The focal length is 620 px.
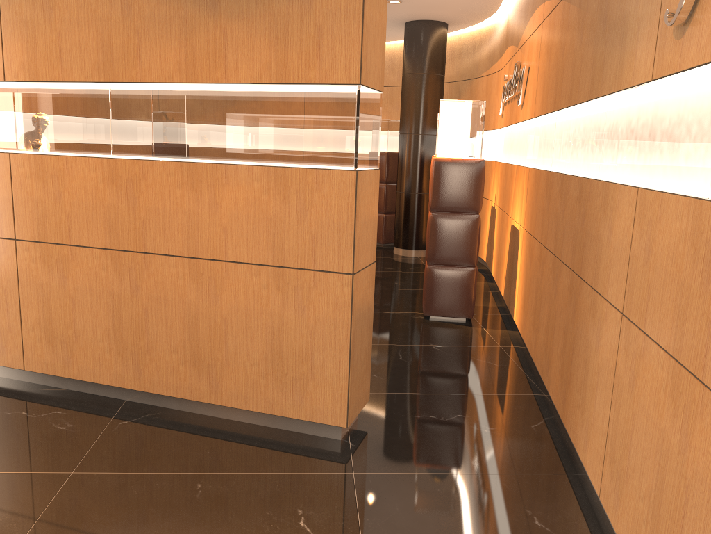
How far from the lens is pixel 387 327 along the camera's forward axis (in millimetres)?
5462

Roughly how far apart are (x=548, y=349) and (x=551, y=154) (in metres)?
1.35

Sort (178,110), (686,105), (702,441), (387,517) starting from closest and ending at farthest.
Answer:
(702,441) → (686,105) → (387,517) → (178,110)

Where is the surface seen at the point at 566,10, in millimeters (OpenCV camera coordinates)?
(1378, -1674, 4028)

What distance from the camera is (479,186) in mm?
5486

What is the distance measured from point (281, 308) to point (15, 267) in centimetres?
177

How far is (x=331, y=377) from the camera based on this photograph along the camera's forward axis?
323cm

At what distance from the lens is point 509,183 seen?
6.34m

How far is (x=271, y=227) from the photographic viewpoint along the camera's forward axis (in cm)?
319

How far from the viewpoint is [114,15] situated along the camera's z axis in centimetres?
325

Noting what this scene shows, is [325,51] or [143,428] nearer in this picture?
[325,51]

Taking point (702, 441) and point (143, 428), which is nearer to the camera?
point (702, 441)

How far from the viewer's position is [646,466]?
2.16 meters

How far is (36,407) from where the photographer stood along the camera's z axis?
11.8 ft

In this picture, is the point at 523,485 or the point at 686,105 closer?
the point at 686,105

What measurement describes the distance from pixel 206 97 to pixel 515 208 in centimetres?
350

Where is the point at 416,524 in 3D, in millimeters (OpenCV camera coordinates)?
(258, 1093, 2615)

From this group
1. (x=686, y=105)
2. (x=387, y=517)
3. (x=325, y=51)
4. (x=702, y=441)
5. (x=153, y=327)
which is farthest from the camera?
(x=153, y=327)

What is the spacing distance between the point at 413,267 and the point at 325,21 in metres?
5.58

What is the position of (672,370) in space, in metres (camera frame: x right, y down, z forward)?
(1.02, 0.34, 1.99)

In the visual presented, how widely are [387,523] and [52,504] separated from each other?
4.74 ft

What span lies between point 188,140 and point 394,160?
6.74 metres

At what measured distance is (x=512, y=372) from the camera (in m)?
4.48
